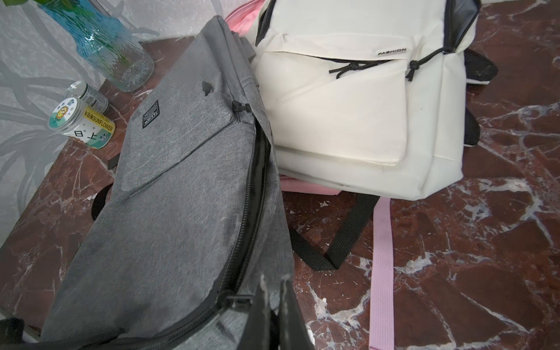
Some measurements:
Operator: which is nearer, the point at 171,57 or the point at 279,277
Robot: The point at 279,277 is nearer.
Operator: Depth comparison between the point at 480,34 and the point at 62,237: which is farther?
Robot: The point at 62,237 is further away.
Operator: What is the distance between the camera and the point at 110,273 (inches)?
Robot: Somewhere near 8.7 inches.
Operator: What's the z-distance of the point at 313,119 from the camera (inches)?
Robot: Close to 10.2 inches.
